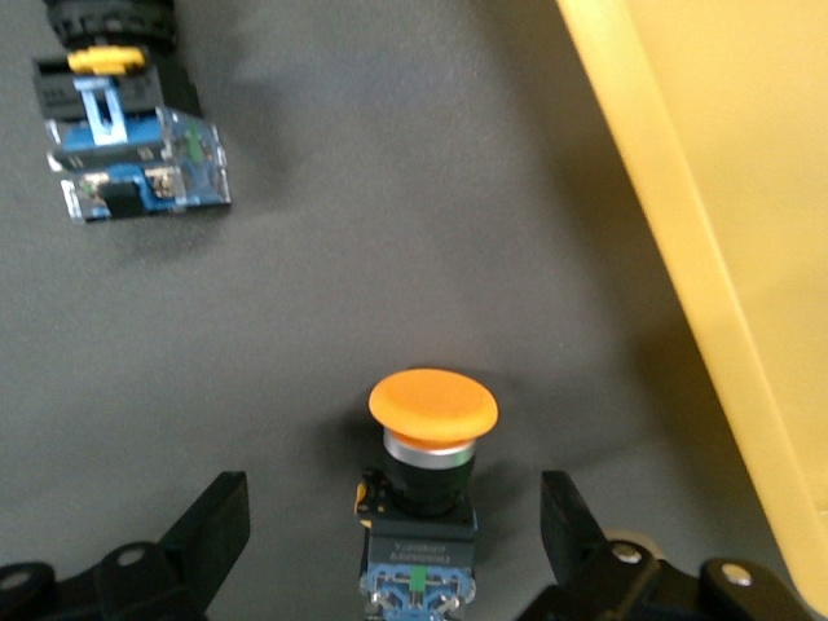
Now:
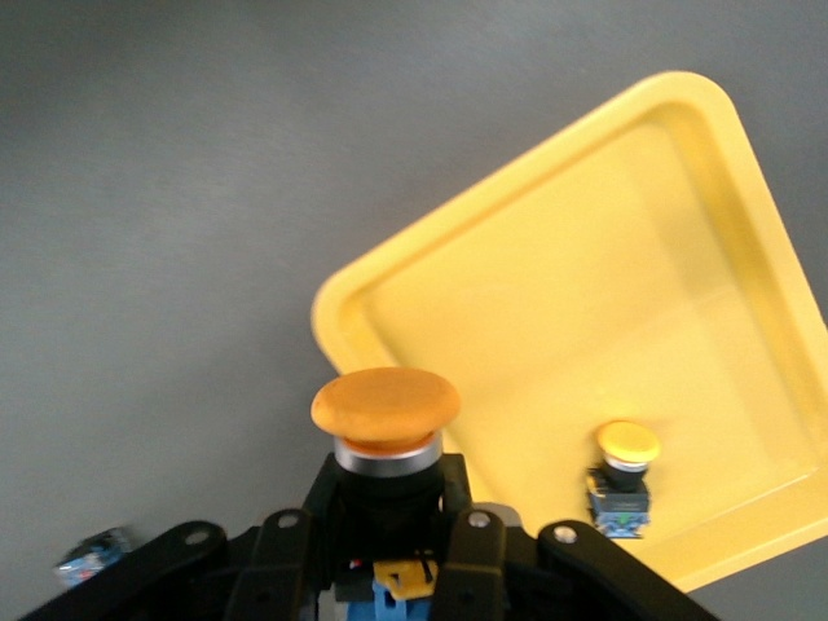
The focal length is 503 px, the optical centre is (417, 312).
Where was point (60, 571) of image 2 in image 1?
out of view
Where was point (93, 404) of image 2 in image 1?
out of view
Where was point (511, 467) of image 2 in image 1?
[773, 211]
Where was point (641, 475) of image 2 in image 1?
out of view
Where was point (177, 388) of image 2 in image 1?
out of view
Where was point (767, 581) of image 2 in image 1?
out of view
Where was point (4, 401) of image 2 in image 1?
out of view
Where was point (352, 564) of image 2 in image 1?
moved
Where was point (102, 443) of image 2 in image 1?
out of view
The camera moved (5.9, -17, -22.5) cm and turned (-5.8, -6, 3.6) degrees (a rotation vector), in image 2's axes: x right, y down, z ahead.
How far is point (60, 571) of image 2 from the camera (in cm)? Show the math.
Match in image 1: out of view, so can't triangulate
Depth by eye ~ 38.8 cm
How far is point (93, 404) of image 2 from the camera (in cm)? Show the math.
Match in image 1: out of view, so can't triangulate
Depth by eye ~ 36.8 cm
